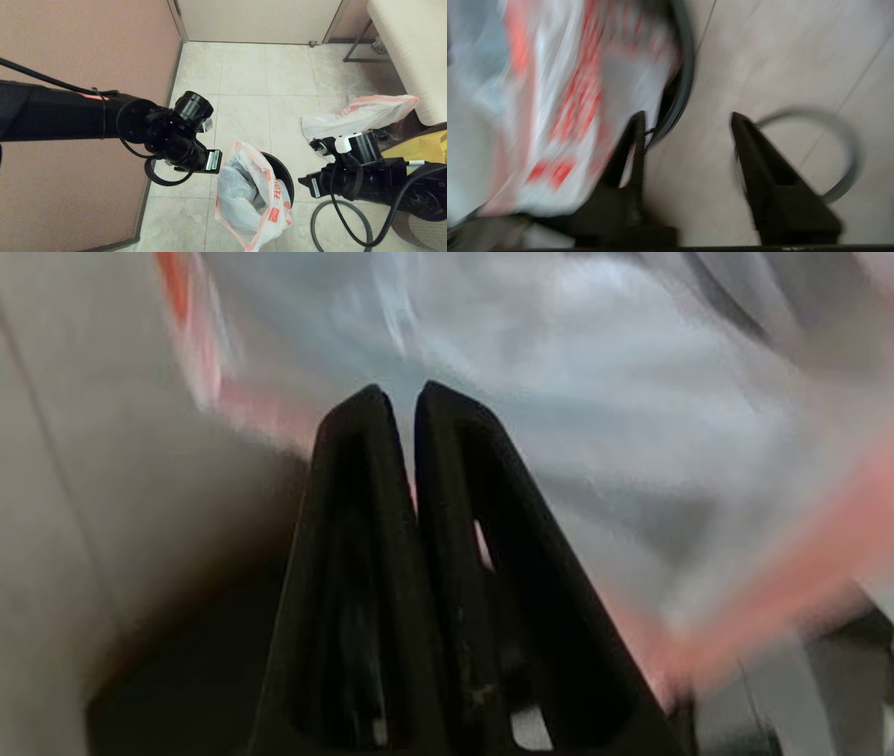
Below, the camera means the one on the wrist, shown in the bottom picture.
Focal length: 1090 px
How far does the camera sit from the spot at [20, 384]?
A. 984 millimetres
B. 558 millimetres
B.
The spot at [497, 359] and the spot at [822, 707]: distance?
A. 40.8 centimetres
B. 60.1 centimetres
A.
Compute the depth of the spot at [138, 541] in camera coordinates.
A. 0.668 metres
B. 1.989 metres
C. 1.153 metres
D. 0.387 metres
A.
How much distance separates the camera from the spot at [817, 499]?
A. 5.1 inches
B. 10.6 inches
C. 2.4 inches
B.
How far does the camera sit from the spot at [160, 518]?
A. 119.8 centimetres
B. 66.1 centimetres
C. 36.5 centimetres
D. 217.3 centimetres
B.
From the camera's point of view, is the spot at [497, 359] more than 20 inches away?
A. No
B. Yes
A.
